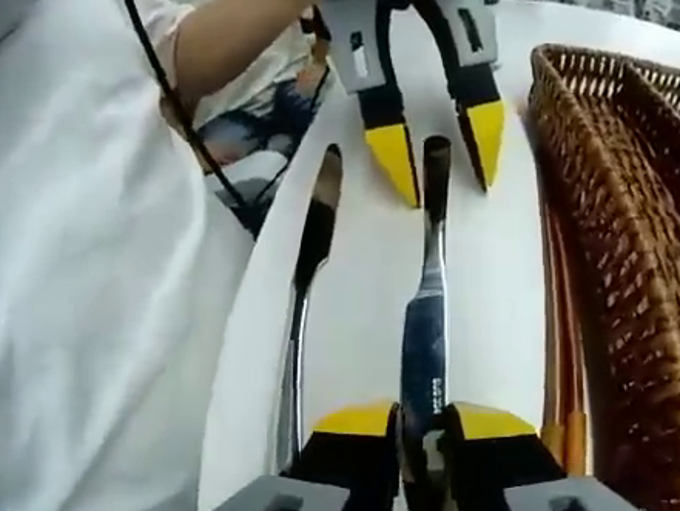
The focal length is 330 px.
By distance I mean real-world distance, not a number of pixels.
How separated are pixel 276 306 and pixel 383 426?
97mm

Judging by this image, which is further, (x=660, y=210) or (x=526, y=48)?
(x=526, y=48)

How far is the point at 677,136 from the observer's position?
4.19 inches

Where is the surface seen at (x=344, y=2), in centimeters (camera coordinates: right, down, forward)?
(-0.6, -13.7, 13.9)

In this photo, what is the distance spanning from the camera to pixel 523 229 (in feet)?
0.516

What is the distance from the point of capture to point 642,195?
0.129m

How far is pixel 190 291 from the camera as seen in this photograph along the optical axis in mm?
189

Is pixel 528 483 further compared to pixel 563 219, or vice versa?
pixel 563 219

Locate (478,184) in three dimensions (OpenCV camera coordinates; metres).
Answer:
(0.083, -0.045, 0.184)

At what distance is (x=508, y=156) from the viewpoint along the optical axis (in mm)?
193

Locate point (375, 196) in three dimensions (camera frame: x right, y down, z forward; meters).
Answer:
(0.021, -0.036, 0.199)

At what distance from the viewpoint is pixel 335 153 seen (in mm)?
238

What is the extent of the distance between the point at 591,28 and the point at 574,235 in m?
0.469

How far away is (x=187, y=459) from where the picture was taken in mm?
145

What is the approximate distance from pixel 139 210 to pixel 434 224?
0.172 meters

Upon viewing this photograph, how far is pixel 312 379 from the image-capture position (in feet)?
0.463

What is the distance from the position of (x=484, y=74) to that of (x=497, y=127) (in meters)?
0.029

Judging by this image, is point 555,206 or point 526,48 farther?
point 526,48

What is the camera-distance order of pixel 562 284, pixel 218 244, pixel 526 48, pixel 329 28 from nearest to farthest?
pixel 562 284, pixel 329 28, pixel 218 244, pixel 526 48

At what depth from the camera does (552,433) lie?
9.4 cm

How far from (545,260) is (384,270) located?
8.4 centimetres

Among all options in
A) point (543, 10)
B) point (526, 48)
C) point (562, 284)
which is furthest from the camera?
point (543, 10)

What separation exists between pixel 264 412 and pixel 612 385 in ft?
0.495
